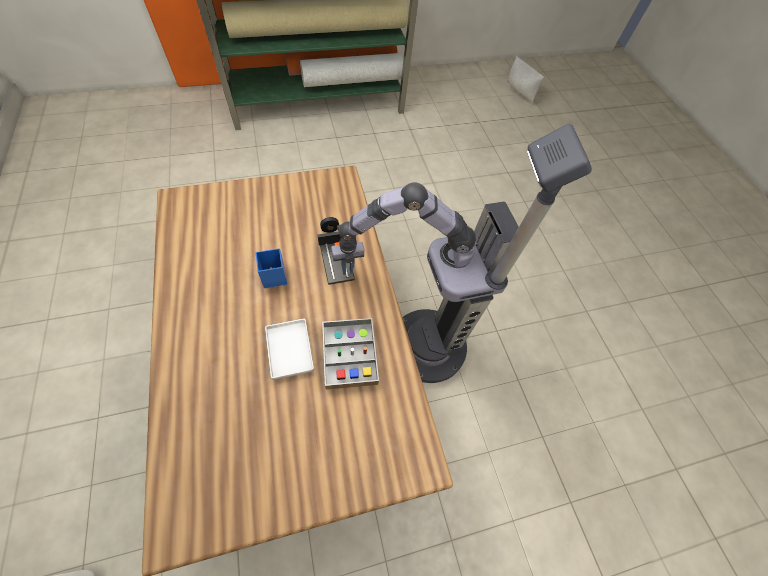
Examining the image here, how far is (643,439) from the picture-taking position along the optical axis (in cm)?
227.7

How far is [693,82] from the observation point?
12.601ft

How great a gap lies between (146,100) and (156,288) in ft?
9.035

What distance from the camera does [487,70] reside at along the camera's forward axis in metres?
4.115

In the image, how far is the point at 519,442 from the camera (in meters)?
2.220

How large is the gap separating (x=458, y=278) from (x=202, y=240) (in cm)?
116.0

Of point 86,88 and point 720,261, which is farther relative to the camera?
point 86,88

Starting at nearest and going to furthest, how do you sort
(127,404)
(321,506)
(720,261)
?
(321,506)
(127,404)
(720,261)

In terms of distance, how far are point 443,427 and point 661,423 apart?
1.321m

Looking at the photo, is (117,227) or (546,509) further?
(117,227)

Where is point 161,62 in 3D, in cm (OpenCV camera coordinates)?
(-196.1, -198.7, 344.3)

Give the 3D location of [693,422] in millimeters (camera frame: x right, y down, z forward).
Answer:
(1862, 809, 2350)

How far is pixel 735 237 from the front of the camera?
3146 mm

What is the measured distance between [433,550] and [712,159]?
162.13 inches

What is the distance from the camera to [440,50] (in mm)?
3987

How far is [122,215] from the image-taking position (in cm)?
282.9

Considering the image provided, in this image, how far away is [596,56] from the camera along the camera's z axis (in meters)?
4.413

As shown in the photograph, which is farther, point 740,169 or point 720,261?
point 740,169

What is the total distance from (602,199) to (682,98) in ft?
6.042

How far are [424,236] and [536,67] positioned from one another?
272.2 cm

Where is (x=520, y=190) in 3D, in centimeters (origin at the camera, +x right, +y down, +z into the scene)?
(113.4, -81.0, 324.5)

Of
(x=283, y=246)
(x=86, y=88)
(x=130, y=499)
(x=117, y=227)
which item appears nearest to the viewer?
(x=283, y=246)

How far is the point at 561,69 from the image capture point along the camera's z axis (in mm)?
4225
